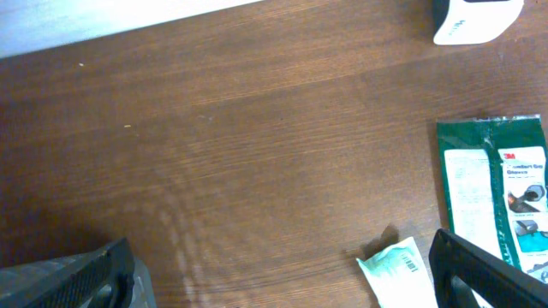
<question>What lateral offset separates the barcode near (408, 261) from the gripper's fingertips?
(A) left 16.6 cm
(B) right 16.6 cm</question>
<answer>B</answer>
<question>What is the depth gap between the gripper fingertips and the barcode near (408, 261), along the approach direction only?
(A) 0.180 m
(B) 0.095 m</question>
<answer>A</answer>
